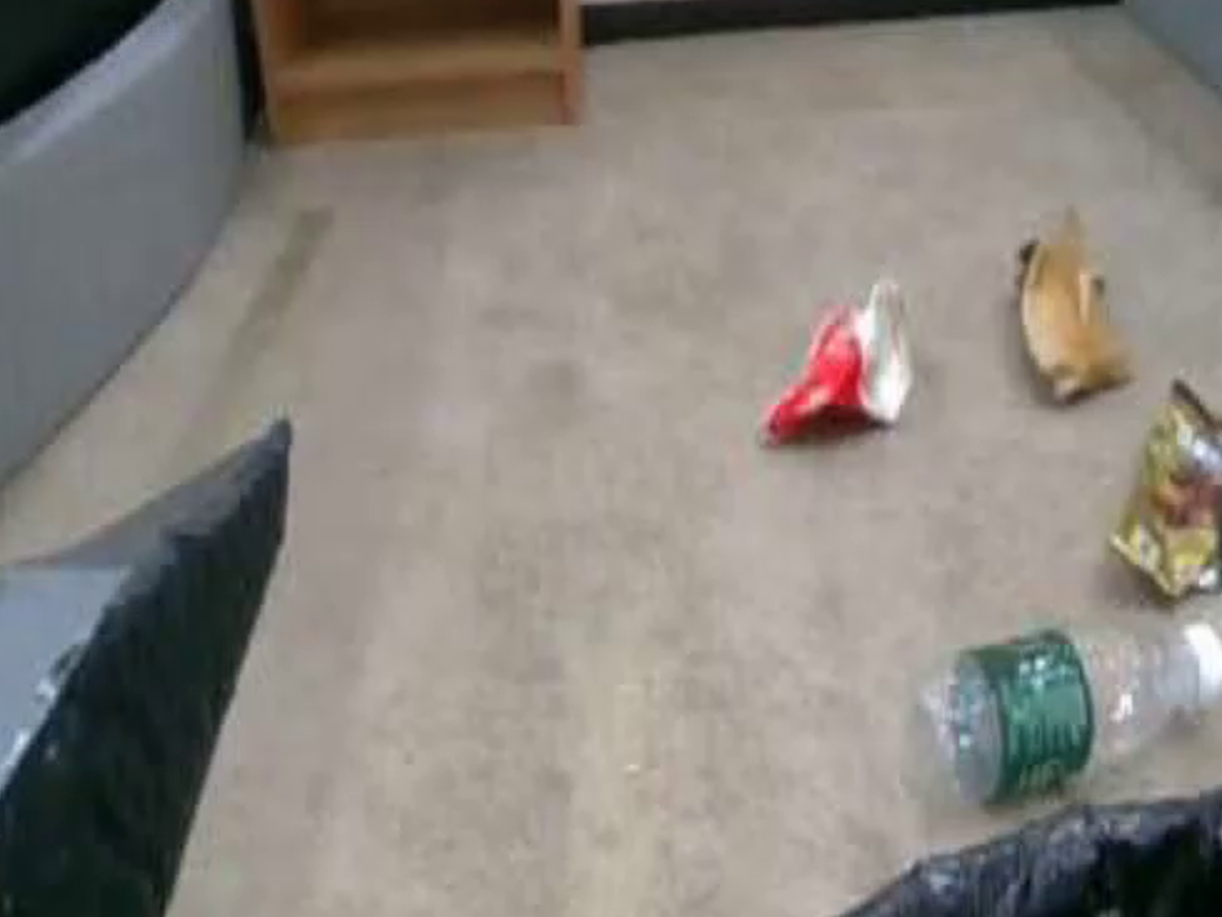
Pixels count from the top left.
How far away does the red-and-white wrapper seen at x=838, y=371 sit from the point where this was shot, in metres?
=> Roughly 0.938 metres
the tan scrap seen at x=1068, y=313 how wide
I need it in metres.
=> Roughly 0.077 metres
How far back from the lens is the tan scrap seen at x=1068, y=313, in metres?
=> Roughly 1.009 metres
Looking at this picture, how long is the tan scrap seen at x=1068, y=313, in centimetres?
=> Roughly 14.5 centimetres
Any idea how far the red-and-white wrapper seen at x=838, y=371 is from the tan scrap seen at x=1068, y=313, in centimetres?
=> Roughly 21.7 centimetres
